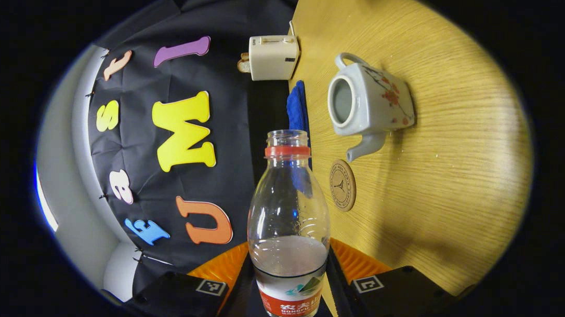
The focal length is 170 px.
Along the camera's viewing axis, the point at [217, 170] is 62.8 cm out.
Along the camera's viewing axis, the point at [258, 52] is 38.0 cm out.
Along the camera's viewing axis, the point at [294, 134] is 9.4 cm out.
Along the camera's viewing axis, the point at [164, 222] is 65.0 cm out.
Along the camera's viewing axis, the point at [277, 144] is 9.4 cm out.
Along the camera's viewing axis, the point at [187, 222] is 65.3 cm out.
